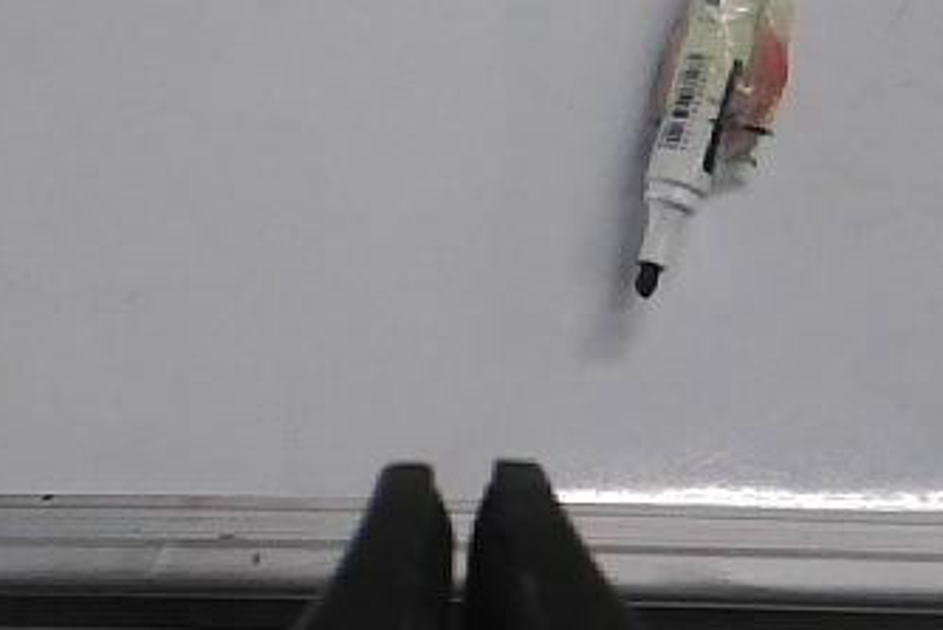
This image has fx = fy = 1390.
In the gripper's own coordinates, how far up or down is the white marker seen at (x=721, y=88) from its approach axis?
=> 2.2 cm down.
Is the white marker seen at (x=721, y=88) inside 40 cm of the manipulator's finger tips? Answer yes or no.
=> Yes.
